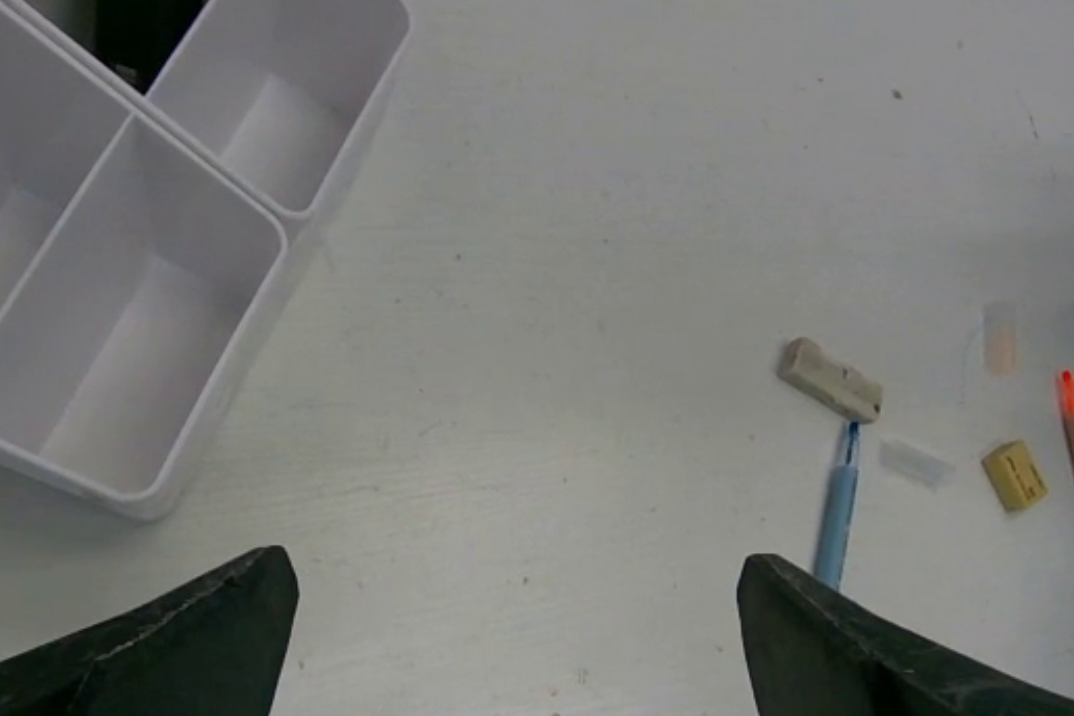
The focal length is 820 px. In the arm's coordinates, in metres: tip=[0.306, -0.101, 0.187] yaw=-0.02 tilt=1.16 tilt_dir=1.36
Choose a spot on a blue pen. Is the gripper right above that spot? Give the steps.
Blue pen: pixel (837, 517)
Spot straight below the gripper: (350, 623)
Gap right in the picture ≈ 0.222 m
Gap up in the picture ≈ 0.054 m
Picture right, in the arm's axes = (cos(yaw), sin(yaw)) = (cos(-0.02), sin(-0.02)) = (1.000, -0.020)
Picture up, in the arm's axes = (-sin(yaw), cos(yaw)) = (0.020, 1.000)
Move = gap right × picture right + gap up × picture up = 0.222 × (1.000, -0.020) + 0.054 × (0.020, 1.000) = (0.223, 0.050) m
New position = tip + move = (0.306, -0.101) + (0.223, 0.050) = (0.529, -0.051) m
Length of the move = √(0.223² + 0.050²) = 0.229 m
Lined up (within 0.02 m)? 0.229 ≥ 0.02, so no
